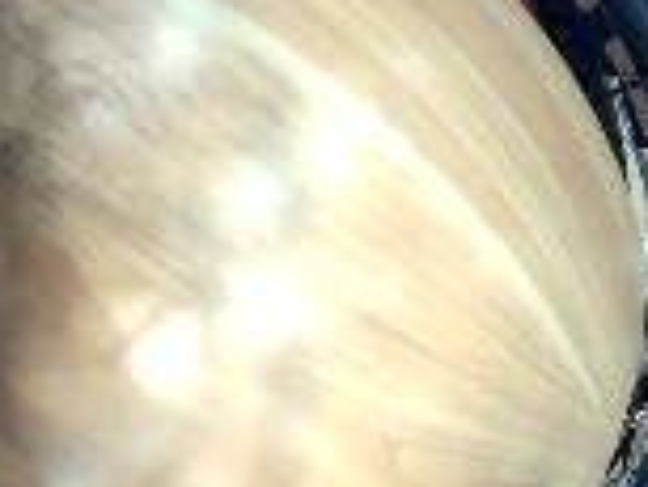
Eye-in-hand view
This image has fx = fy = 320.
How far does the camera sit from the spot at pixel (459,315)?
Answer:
Roughly 11.4 cm.
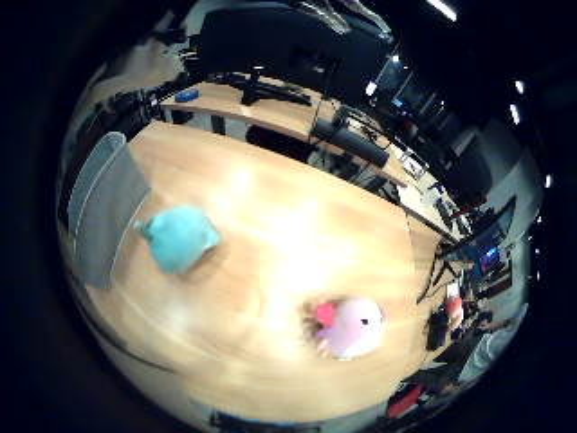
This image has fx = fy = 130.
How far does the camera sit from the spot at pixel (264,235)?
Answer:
Roughly 28.2 cm.
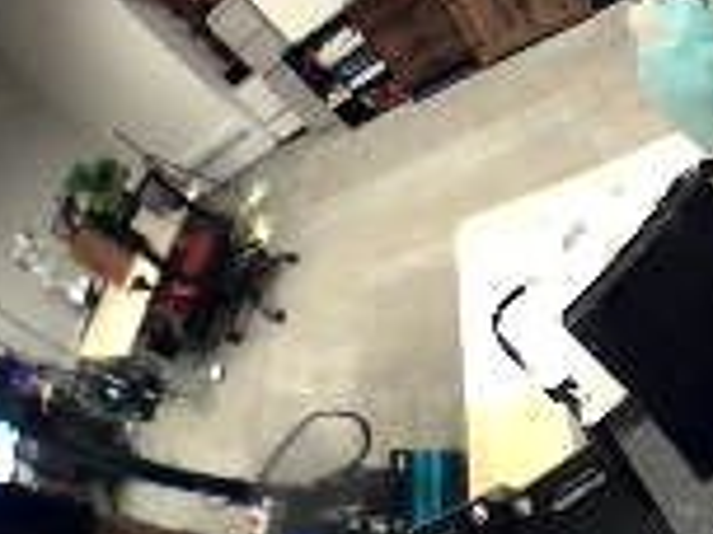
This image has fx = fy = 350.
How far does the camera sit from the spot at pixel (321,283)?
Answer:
Roughly 211.9 cm.
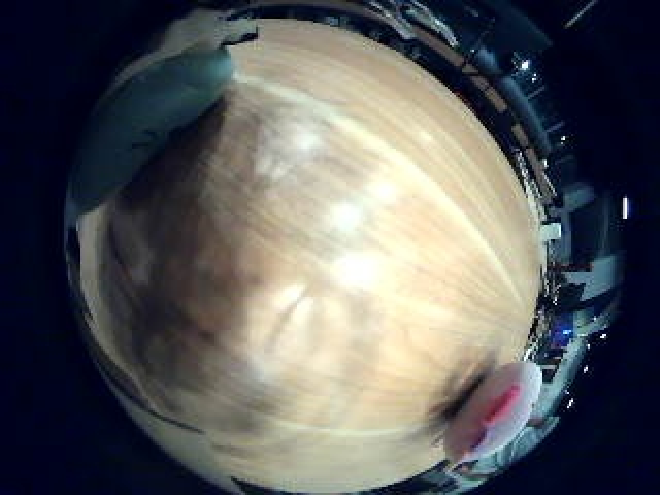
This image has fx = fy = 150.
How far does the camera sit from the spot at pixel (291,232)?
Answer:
Roughly 6.1 cm.
